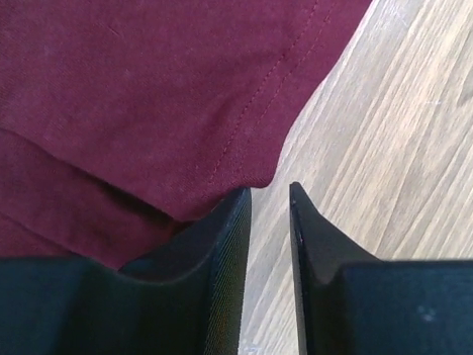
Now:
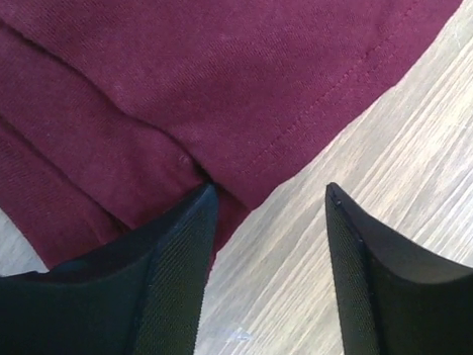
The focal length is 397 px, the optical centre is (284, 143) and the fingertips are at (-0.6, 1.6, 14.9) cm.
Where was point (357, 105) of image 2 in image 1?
[290, 105]
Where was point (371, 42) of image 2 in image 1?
[284, 44]
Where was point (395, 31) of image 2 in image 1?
[305, 28]
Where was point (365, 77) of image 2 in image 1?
[289, 77]
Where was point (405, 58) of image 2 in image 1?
[326, 50]
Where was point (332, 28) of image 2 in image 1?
[236, 41]
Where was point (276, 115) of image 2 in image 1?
[211, 133]
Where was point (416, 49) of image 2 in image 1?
[336, 39]
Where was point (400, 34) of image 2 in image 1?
[312, 30]
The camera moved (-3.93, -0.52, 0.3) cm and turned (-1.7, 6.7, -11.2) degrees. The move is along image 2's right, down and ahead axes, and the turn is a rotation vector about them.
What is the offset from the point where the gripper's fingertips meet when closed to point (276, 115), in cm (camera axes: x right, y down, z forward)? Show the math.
Match in image 1: (211, 133)
Lens distortion: small
With the camera's turn undone = (211, 133) rotated by (1.7, -6.7, 11.2) degrees = (166, 102)
Parallax in x = 166 - 276 = -110 px
Pixels from centre = 166 - 284 = -118 px
Depth = (focal length × move right - pixels from centre × move ahead) / parallax = (397 × (-3.93) - (-118) × 0.3) / (-110) = (-1560.21 - (-35.4)) / (-110) = -1524.81 / (-110) = 13.9 cm
Right of the camera = (x - centre x) × depth / focal length = (276 - 284) × 13.9 / 397 = -0.3 cm
Down from the camera = (y - centre y) × depth / focal length = (115 - 143) × 13.9 / 397 = -1.0 cm
From the fingertips = (right, down, depth) - fingertips = (-0.3, -1.0, 13.9) - (-0.6, 1.6, 14.9) = (0.3, -2.6, -1.0) cm
Between the fingers? no
